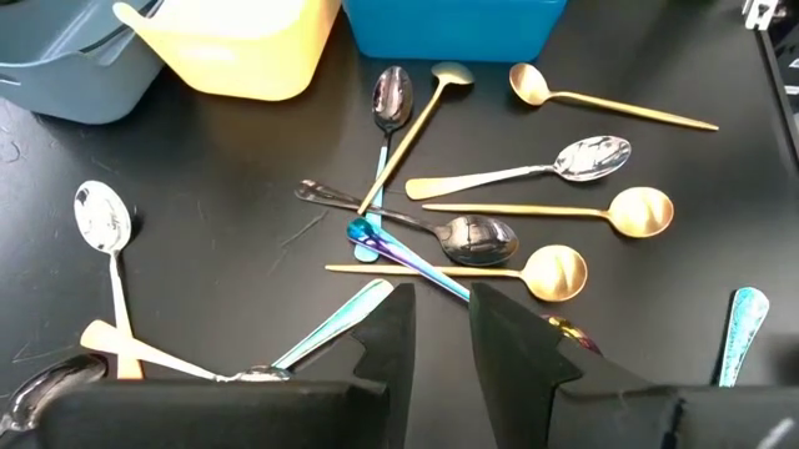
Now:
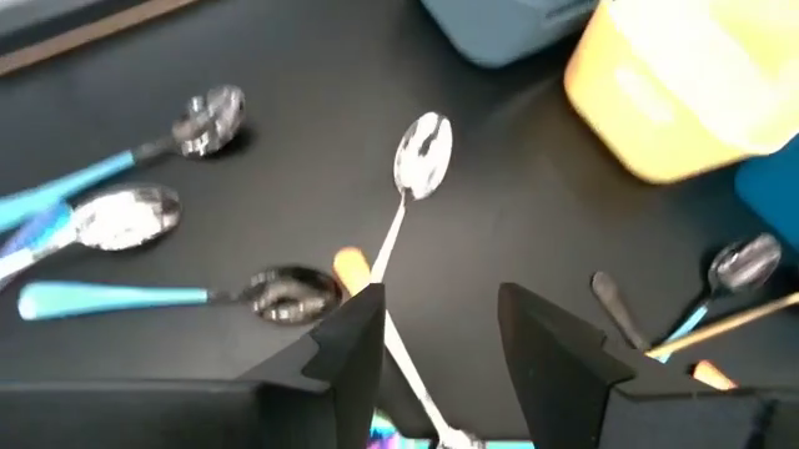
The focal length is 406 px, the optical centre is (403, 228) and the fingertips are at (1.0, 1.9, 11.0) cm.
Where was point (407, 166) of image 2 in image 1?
[90, 231]
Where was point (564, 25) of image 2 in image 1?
[136, 51]
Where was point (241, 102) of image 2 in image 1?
out of view
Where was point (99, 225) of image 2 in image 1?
out of view
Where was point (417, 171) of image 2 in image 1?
[101, 230]
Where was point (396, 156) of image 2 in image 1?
[81, 232]
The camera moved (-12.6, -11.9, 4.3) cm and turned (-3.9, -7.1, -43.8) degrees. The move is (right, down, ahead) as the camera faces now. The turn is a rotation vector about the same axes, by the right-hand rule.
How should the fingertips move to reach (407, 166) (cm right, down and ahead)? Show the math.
In image 1: (90, 231)
Lens distortion: small
Corrected for the turn = (90, 231) rotated by (3.9, 7.1, 43.8) degrees = (242, 19)
Shift in x = 242 - 407 = -165 px
Pixels from centre = 242 - 403 = -161 px
Depth = (focal length * move right - pixels from centre * move ahead) / shift = (406 * (-12.6) - (-161) * 4.3) / (-165) = (-5115.6 - (-692.3)) / (-165) = -4423.3 / (-165) = 26.8 cm
Right of the camera = (x - centre x) * depth / focal length = (407 - 403) * 26.8 / 406 = 0.3 cm
Down from the camera = (y - centre y) * depth / focal length = (166 - 228) * 26.8 / 406 = -4.1 cm
From the fingertips = (right, down, depth) - fingertips = (0.3, -4.1, 26.8) - (1.0, 1.9, 11.0) = (-0.7, -6.0, 15.8) cm
Between the fingers? no
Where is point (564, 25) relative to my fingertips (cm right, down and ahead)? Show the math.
In image 1: (136, 51)
Lens distortion: small
Corrected for the turn = (136, 51) rotated by (3.9, 7.1, 43.8) degrees = (389, -91)
Shift in x = 389 - 564 = -175 px
Pixels from centre = 389 - 403 = -14 px
Depth = (focal length * move right - pixels from centre * move ahead) / shift = (406 * (-12.6) - (-14) * 4.3) / (-175) = (-5115.6 - (-60.2)) / (-175) = -5055.4 / (-175) = 28.9 cm
Right of the camera: about 11.6 cm
Down from the camera: about -14.7 cm
From the fingertips = (right, down, depth) - fingertips = (11.6, -14.7, 28.9) - (1.0, 1.9, 11.0) = (10.6, -16.6, 17.9) cm
Between the fingers? no
